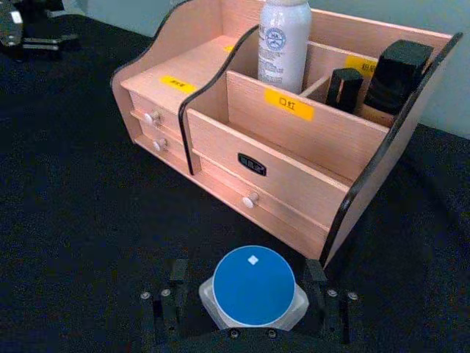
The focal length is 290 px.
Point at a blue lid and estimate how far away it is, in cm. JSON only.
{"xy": [253, 277], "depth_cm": 18.2}
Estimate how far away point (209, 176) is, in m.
0.318
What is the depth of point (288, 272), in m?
0.183
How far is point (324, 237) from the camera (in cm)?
24.0
